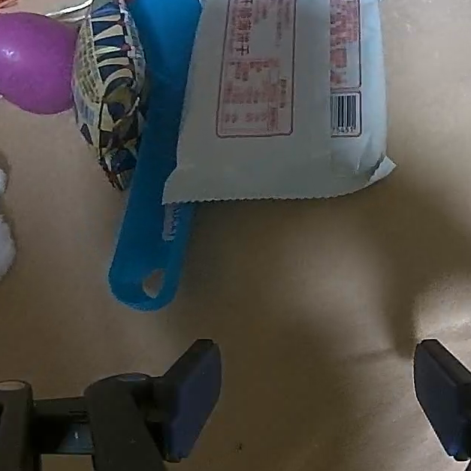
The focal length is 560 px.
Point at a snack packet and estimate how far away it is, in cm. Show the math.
Location: (284, 114)
Endpoints: (186, 91), (384, 83)
Span in the image = sqrt((384 - 186)**2 + (91 - 83)**2) = 198 px
True span ~ 7.7 cm
Distance = focal length * true span / span in the image = 560 * 7.7 / 198 = 21.8 cm
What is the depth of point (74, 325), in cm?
22.2
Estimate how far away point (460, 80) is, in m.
0.20
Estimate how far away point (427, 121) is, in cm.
20.1
